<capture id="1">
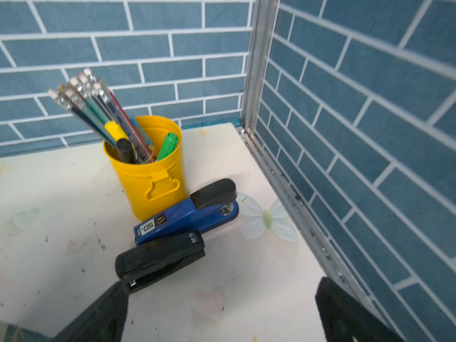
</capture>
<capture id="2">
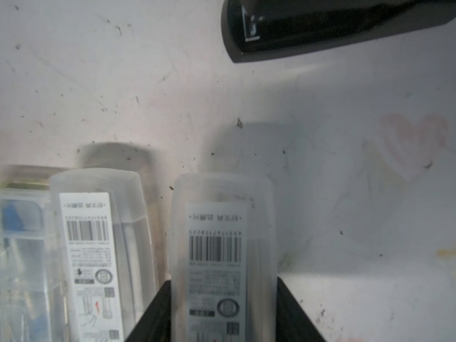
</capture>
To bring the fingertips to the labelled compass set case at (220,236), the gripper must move 0.0 inches to the right, 1.6 inches up and 0.4 inches back.
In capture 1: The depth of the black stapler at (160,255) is 8.5 inches.
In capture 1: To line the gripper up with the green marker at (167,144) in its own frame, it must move 0.8 inches up.
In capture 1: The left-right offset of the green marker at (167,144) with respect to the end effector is 2.2 inches to the left.
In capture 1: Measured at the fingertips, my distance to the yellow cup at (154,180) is 5.9 inches.
